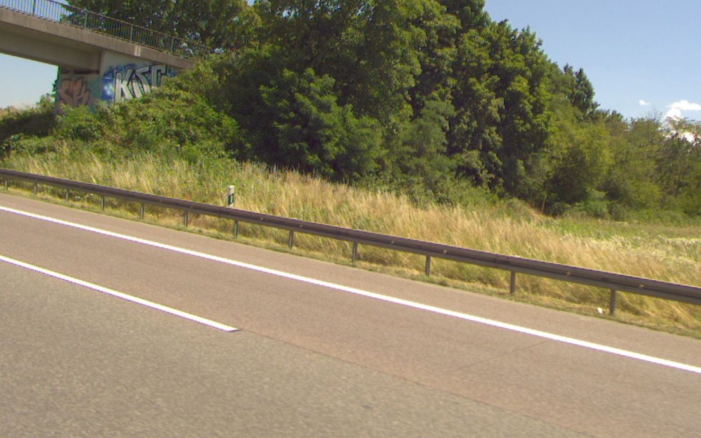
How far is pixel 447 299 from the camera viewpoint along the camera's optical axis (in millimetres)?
10827

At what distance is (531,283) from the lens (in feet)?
47.0

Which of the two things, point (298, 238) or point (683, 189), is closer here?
point (298, 238)

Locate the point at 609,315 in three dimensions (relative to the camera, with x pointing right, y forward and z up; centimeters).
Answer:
(481, 1156, -173)

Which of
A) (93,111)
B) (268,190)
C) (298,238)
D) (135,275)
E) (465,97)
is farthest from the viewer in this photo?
(465,97)

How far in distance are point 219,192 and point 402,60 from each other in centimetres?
1560

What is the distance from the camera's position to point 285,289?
9867 mm

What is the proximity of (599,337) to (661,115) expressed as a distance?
7041cm

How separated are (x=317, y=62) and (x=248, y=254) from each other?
808 inches

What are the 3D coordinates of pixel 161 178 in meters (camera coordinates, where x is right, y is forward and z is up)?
(-6.96, 24.28, 1.46)

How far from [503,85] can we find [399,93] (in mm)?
9922

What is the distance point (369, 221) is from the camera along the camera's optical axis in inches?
705

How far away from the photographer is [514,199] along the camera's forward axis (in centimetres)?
4313

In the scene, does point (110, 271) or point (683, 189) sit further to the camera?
point (683, 189)

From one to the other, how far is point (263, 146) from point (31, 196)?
40.2 ft

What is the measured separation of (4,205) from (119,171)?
23.9ft

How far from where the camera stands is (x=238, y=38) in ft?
159

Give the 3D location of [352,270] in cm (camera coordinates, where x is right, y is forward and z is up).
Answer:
(5, 1340, -103)

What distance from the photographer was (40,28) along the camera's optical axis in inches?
1230

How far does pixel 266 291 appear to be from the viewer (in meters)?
9.32

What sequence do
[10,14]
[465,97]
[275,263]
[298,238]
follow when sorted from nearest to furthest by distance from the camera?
1. [275,263]
2. [298,238]
3. [10,14]
4. [465,97]

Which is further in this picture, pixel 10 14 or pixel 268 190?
pixel 10 14

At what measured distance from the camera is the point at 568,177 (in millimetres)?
51737
